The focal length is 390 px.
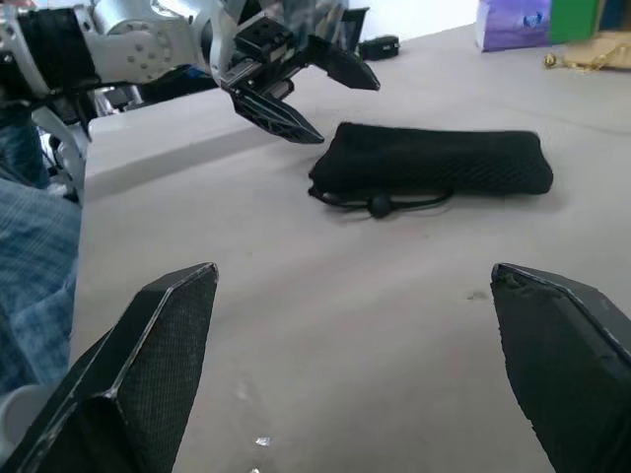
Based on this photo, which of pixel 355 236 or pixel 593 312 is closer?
pixel 593 312

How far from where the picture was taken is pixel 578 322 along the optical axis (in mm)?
68

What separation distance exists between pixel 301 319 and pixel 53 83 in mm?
265

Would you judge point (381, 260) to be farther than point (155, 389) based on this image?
Yes

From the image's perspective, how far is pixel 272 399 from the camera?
0.14 m

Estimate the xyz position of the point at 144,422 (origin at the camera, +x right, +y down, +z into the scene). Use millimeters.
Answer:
(-27, 30, 61)

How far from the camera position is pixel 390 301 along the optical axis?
6.94 inches

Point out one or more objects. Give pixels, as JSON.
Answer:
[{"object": "thin drawstring cords", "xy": [380, 204]}]

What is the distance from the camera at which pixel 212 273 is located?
9.5 centimetres

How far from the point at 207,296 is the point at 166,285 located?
0.01 metres

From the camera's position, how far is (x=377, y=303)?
0.581ft

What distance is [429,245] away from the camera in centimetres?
20.7

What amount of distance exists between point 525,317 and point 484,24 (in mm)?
582

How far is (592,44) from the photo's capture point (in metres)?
0.42

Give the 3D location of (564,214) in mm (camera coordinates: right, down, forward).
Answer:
(139, -12, 211)

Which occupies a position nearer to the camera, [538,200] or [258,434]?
[258,434]

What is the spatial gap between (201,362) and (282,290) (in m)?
0.11

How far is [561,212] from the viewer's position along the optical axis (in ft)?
0.69
